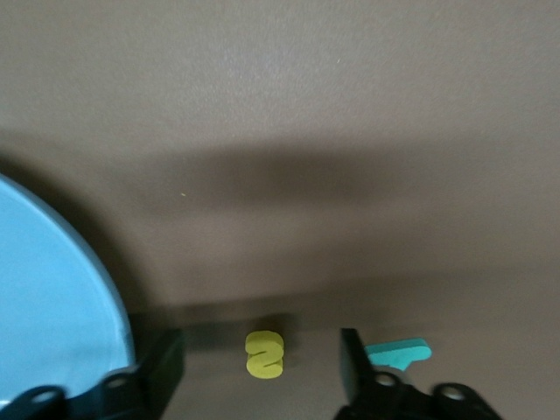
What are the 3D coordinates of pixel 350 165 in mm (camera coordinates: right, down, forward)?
(31, -22, 157)

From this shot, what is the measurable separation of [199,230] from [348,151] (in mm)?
80

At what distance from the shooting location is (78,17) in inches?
5.59

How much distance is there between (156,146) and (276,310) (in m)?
0.100

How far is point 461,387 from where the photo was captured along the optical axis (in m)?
0.102

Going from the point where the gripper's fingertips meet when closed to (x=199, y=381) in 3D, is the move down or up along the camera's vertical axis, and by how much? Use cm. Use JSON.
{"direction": "down", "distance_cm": 3.1}

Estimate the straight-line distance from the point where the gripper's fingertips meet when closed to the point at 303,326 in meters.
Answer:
0.026

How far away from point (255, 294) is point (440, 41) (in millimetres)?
144

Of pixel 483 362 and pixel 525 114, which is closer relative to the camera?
pixel 525 114

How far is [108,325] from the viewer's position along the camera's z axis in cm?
16.4

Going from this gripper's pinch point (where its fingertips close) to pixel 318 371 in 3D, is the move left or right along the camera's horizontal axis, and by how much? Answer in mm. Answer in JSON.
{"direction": "right", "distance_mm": 30}

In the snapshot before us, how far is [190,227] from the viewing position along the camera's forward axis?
16.4 centimetres

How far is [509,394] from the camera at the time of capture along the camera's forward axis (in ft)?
0.618

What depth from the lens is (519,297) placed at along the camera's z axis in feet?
0.569

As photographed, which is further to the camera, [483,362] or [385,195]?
[483,362]

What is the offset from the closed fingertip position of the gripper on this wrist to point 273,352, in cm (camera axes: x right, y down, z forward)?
(0.6, 0.9, 1.1)

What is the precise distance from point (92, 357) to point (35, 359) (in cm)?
3.2

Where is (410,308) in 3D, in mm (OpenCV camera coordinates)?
(66, 49, 175)

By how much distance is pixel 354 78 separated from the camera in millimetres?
147

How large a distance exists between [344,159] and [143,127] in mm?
92

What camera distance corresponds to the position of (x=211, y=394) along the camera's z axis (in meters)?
0.190

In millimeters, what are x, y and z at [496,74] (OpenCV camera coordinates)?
(93, -61, 146)

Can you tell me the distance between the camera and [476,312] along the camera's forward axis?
17.6 centimetres

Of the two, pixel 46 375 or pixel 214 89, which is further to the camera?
pixel 46 375

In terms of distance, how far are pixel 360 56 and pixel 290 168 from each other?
57 millimetres
